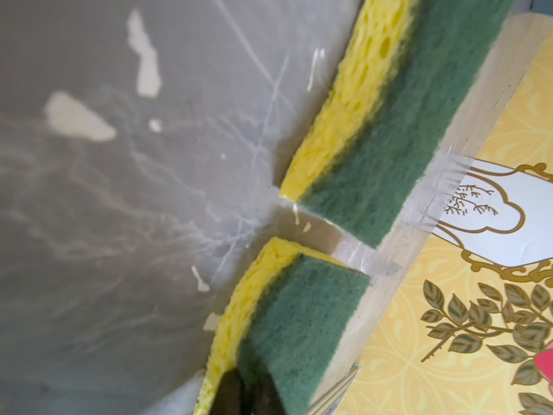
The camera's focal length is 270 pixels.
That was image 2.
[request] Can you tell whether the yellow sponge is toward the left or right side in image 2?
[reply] right
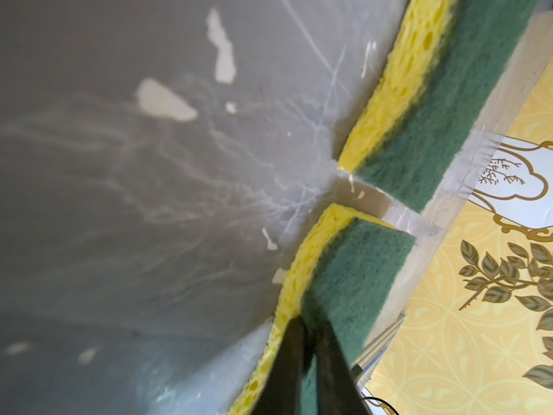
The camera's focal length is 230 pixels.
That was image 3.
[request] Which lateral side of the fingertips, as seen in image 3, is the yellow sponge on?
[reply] right
